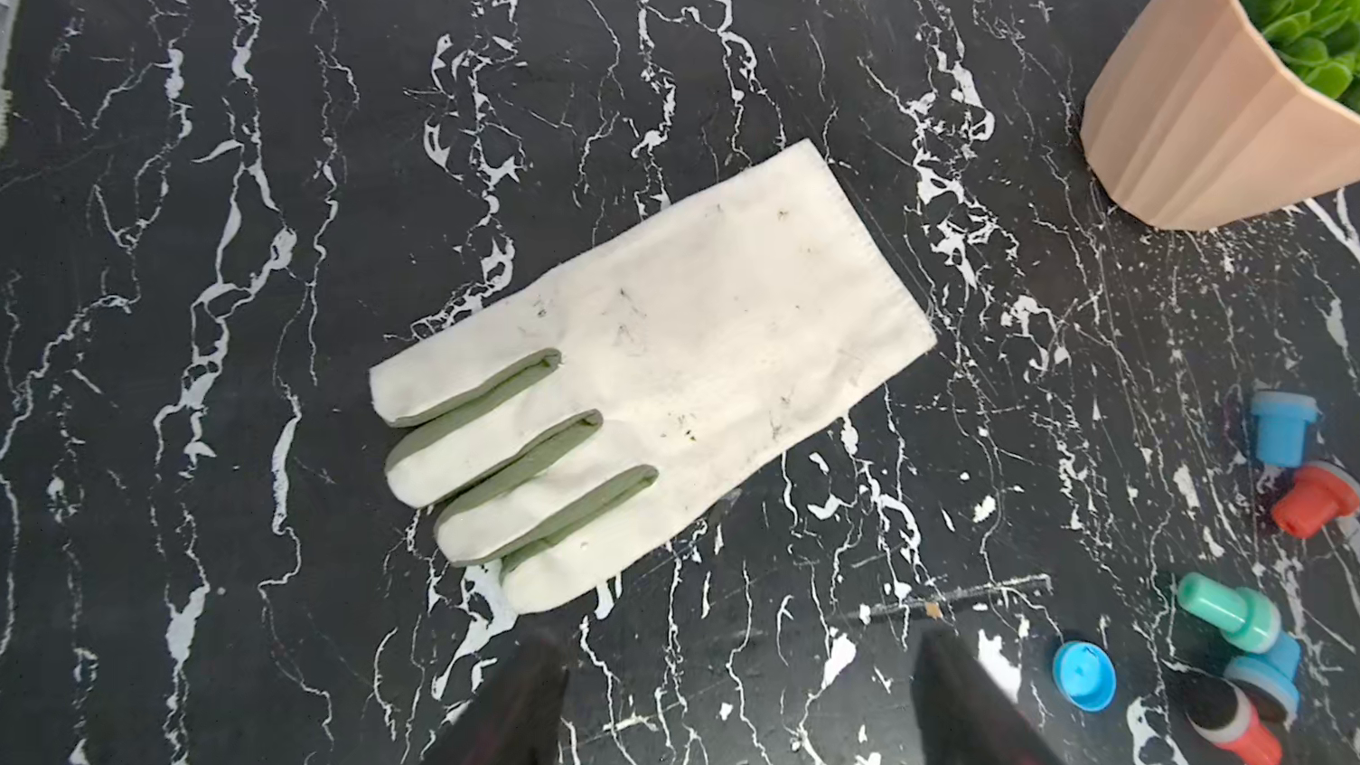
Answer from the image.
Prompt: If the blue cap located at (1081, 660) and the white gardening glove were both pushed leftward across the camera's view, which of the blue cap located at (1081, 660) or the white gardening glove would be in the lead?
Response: The white gardening glove.

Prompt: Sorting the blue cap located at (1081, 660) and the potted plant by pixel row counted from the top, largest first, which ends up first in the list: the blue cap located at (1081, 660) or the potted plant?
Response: The blue cap.

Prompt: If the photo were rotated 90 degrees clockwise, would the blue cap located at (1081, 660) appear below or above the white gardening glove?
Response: Below.

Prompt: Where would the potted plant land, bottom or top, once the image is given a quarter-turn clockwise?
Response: Bottom.

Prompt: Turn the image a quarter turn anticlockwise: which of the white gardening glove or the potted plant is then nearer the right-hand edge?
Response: The white gardening glove.

